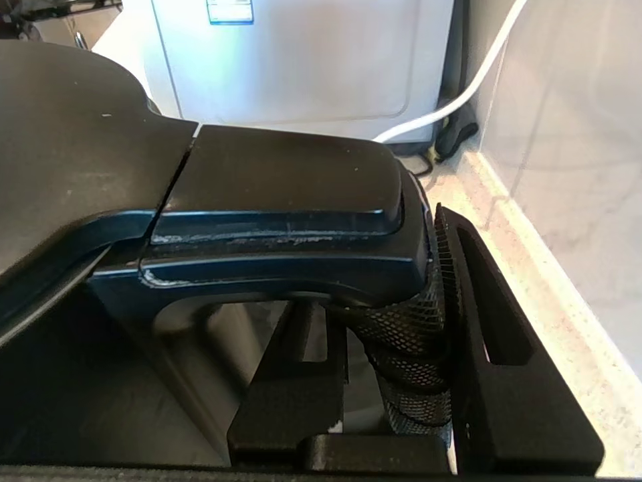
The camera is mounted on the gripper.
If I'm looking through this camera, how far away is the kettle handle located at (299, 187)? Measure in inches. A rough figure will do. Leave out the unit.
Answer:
3
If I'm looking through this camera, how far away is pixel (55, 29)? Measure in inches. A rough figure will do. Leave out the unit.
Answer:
51
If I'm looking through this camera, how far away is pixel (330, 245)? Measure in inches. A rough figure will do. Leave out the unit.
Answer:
3
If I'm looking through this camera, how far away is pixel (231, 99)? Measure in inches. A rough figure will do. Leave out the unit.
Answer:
20
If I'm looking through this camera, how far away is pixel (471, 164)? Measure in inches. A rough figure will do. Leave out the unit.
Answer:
20
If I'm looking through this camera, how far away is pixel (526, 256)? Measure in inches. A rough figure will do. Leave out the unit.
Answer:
16
